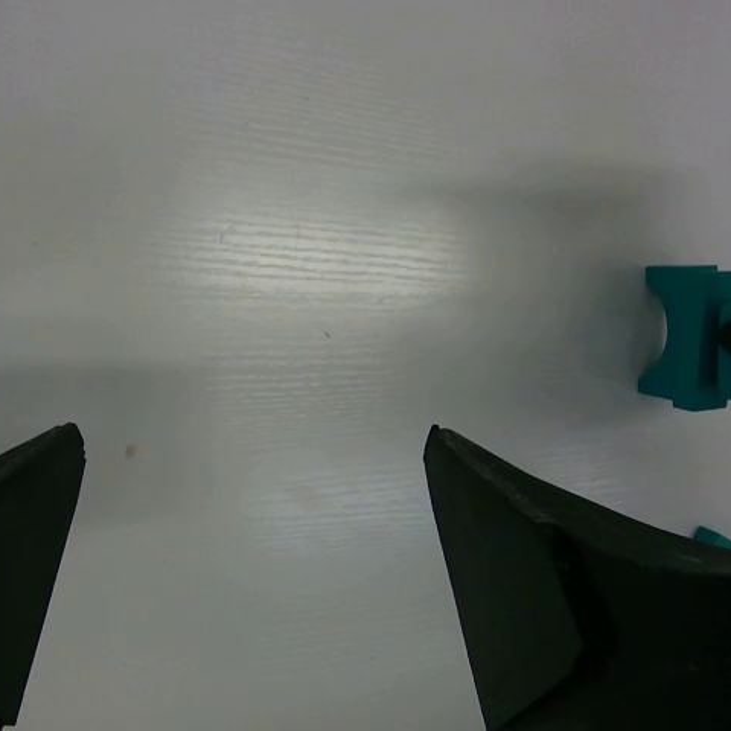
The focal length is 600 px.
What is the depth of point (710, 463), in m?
0.38
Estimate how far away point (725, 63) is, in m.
0.33
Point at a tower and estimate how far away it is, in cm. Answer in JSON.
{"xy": [684, 338], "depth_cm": 32.3}
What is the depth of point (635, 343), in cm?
34.6
